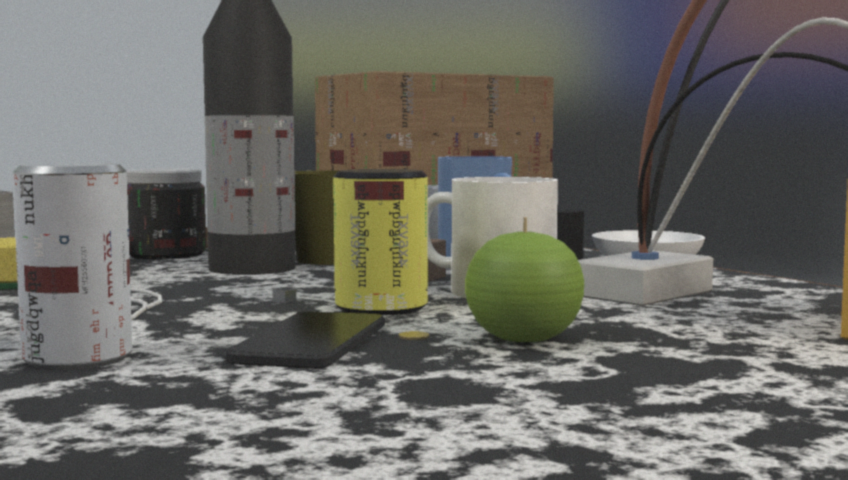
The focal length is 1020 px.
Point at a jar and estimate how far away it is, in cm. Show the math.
Position in the image: (166, 213)
Endpoints: (165, 168), (168, 259)
Size in pixels = √((168 - 165)² + (259 - 168)²) = 91 px
Actual size ≈ 9.9 cm
Depth = focal length × actual size / size in pixels = 1020 × 9.9 / 91 = 111.0 cm
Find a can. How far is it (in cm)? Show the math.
Position in the image: (72, 264)
Endpoints: (69, 163), (76, 369)
Size in pixels = √((76 - 69)² + (369 - 163)²) = 206 px
Actual size ≈ 12.3 cm
Depth = focal length × actual size / size in pixels = 1020 × 12.3 / 206 = 60.9 cm
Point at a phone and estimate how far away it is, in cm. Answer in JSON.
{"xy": [306, 340], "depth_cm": 65.9}
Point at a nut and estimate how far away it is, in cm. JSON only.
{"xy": [284, 295], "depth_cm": 84.3}
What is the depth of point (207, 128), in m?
1.01
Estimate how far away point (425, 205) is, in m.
0.80
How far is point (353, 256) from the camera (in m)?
0.79
